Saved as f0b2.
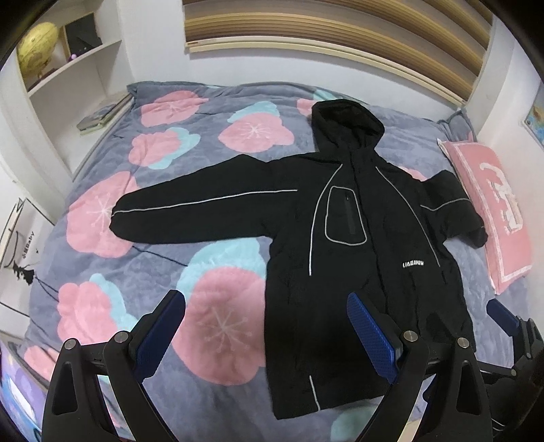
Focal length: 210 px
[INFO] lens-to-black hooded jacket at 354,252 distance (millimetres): 434
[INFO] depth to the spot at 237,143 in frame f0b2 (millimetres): 589
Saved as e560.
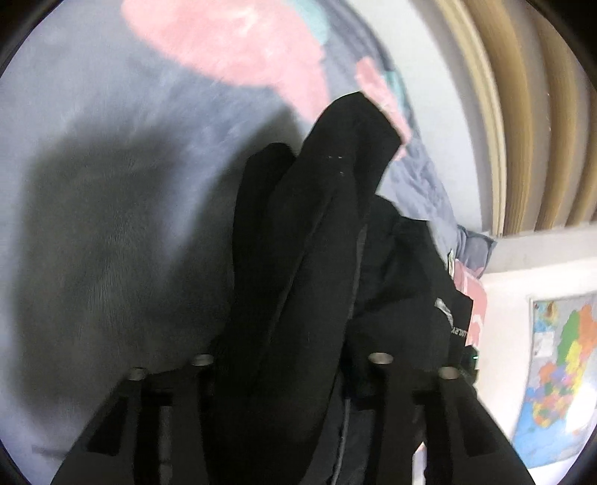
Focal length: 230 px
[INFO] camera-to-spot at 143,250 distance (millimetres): 86
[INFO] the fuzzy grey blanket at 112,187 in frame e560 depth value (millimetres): 74
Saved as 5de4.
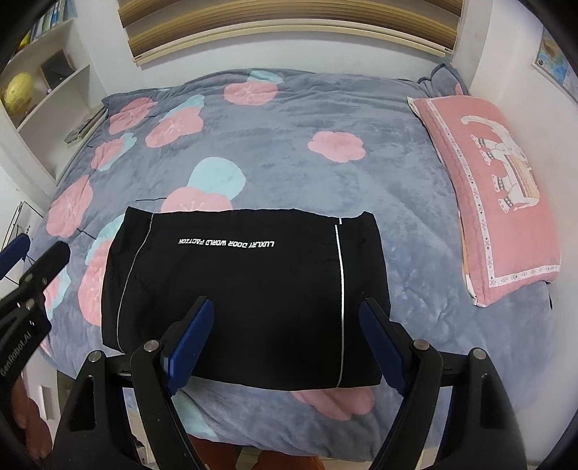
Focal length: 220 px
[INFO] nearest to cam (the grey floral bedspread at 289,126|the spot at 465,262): spot at 465,262
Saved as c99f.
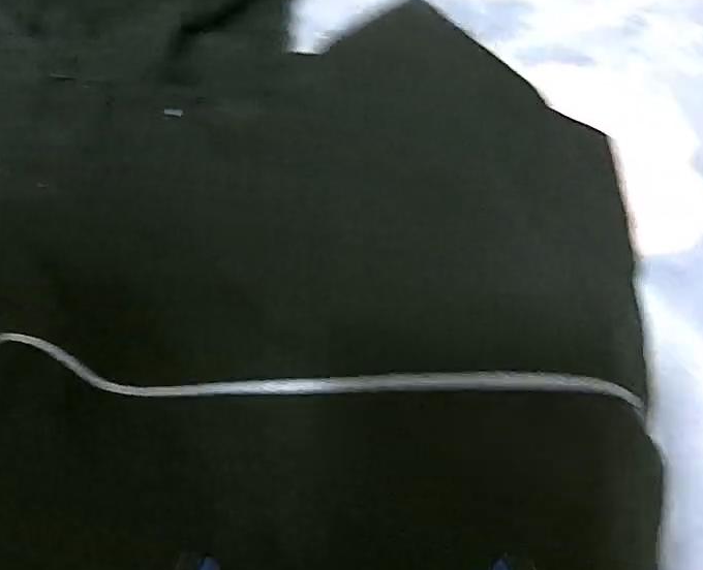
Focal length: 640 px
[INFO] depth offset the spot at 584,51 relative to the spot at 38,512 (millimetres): 154
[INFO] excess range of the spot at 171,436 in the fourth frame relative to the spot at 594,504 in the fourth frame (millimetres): 27
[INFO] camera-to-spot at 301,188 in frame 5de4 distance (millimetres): 501
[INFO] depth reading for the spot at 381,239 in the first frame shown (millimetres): 452
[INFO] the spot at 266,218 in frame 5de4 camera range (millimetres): 372
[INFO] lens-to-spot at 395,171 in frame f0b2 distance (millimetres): 570
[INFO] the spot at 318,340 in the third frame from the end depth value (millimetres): 86
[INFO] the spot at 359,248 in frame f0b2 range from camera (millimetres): 440
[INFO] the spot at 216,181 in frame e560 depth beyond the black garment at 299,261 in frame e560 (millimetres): 25
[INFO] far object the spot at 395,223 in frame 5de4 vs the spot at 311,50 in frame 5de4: spot at 311,50 in frame 5de4
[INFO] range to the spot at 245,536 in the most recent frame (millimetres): 177
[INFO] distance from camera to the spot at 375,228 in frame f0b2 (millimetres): 468
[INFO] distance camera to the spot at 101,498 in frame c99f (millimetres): 186
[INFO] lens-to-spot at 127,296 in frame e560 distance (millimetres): 79
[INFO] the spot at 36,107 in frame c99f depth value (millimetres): 330
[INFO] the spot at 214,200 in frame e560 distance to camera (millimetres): 114
